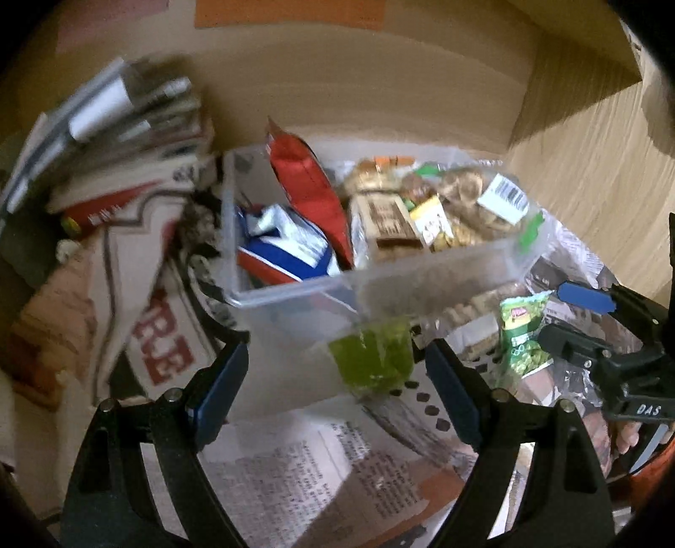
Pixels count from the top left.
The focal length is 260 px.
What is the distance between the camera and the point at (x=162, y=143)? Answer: about 143 millimetres
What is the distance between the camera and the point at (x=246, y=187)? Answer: about 248 millimetres
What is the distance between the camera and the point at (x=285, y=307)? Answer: about 115 millimetres
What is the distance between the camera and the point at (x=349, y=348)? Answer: about 133 millimetres
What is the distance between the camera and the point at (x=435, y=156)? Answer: about 264 millimetres
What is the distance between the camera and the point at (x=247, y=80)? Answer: about 206 millimetres
